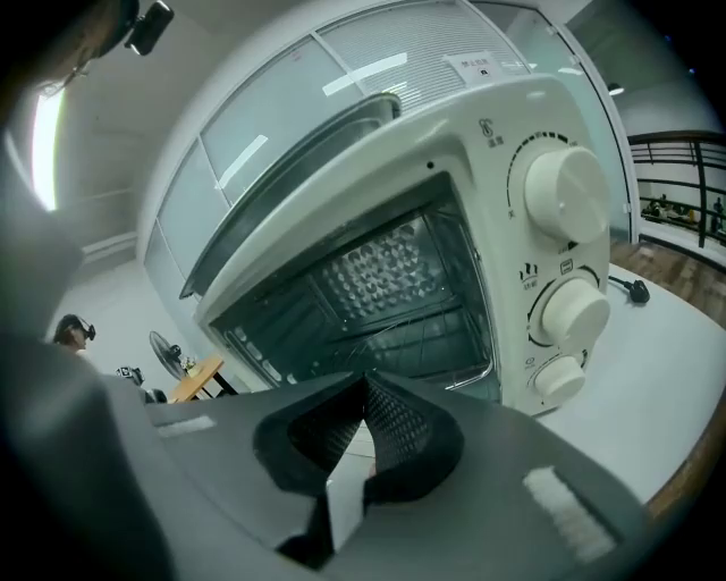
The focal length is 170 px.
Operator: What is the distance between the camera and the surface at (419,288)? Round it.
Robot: Roughly 33 cm
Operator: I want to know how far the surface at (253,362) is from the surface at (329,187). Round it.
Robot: Roughly 28 cm
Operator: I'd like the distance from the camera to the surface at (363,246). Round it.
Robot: Roughly 33 cm
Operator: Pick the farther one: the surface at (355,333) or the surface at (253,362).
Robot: The surface at (355,333)
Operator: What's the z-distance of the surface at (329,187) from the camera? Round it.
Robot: Roughly 7 cm
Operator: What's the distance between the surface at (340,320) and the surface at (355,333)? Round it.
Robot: Roughly 5 cm
